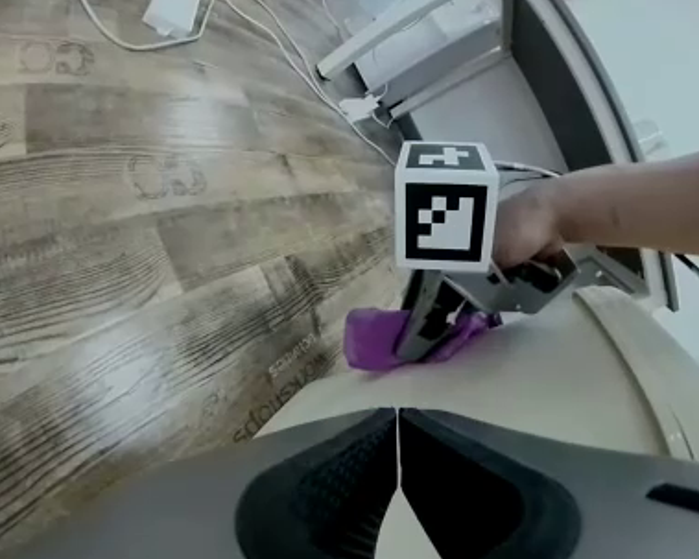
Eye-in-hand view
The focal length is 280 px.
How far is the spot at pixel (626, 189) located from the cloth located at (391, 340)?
Around 24cm
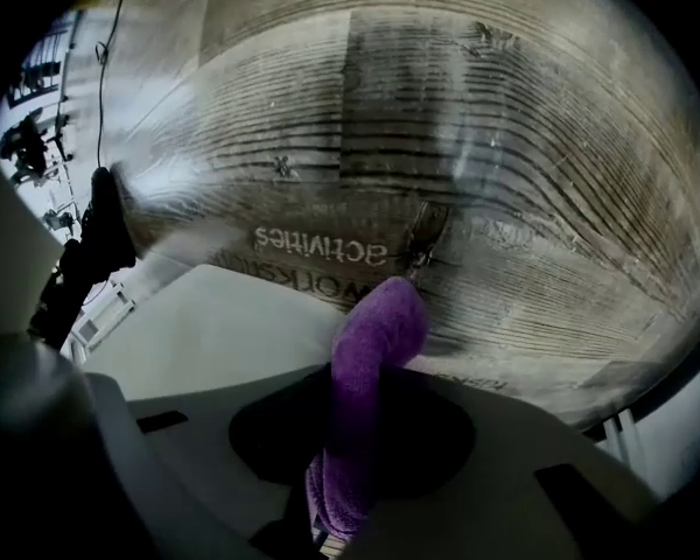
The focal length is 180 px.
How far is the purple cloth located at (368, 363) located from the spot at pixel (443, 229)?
Around 8cm
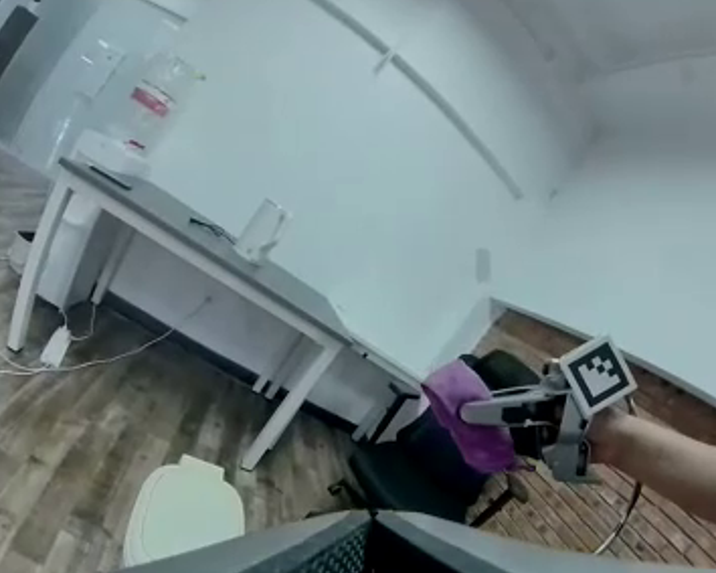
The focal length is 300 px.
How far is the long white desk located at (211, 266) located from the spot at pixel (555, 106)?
Around 247cm
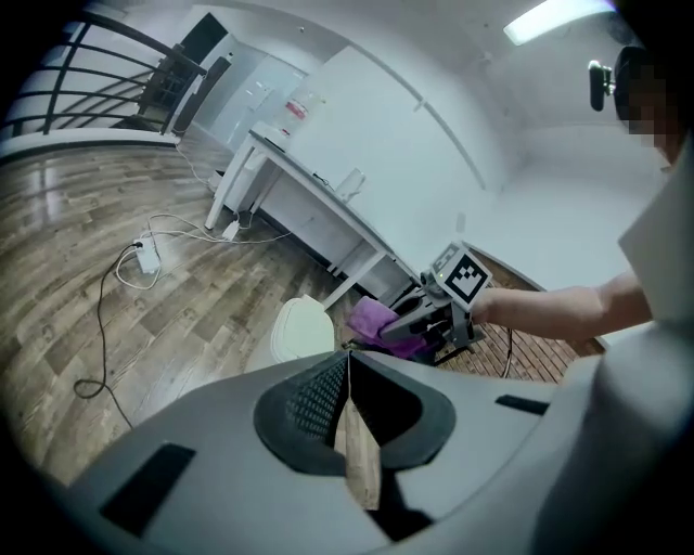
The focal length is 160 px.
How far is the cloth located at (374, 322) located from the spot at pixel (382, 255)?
Around 88cm
